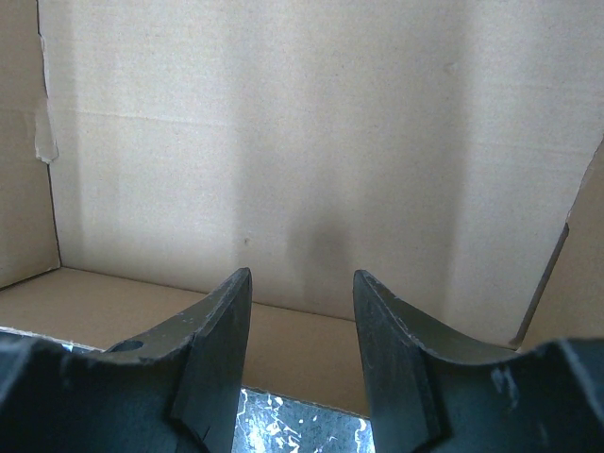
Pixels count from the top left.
Estimate the left/right move needed to align the gripper with the box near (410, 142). Answer: Right by 46 mm
How far ahead of your fingertips is the box, counting only the way the gripper faces? Answer: 48 mm
